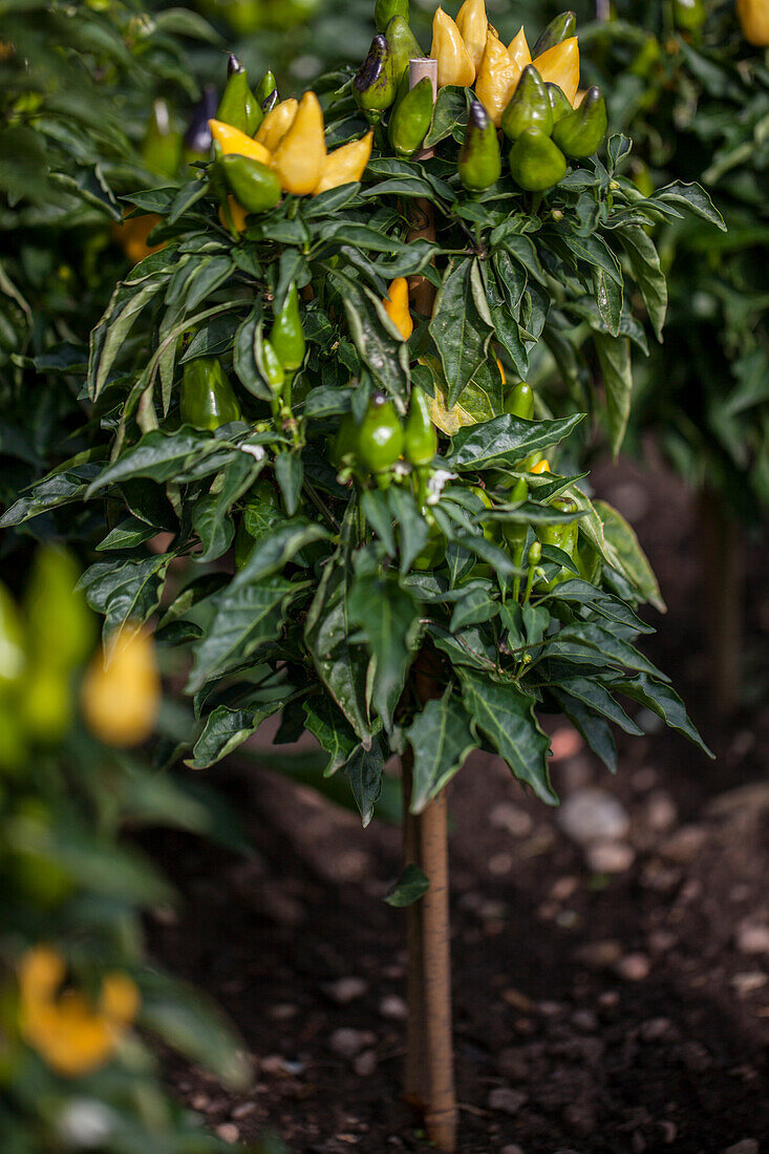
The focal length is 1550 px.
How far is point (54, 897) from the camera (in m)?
0.384
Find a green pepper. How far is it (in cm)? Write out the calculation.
Pixel: (479, 151)
Edges: (478, 192), (479, 101)
Size in the image = √((479 - 478)² + (192 - 101)²) = 91 px
Real size ≈ 3.0 cm
Depth = focal length · real size / size in the image = 1550 · 3.0 / 91 = 51.1 cm
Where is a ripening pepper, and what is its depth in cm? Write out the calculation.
Pixel: (123, 690)
Edges: (111, 745), (136, 627)
Size in the image = √((136 - 111)² + (745 - 627)²) = 121 px
Real size ≈ 3.0 cm
Depth = focal length · real size / size in the image = 1550 · 3.0 / 121 = 38.4 cm
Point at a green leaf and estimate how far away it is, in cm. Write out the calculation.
Pixel: (509, 728)
Edges: (466, 667), (557, 803)
Size in the image = √((557 - 466)² + (803 - 667)²) = 164 px
Real size ≈ 5.2 cm
Depth = focal length · real size / size in the image = 1550 · 5.2 / 164 = 49.1 cm
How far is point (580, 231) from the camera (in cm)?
52.3
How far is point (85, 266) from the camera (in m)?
0.735
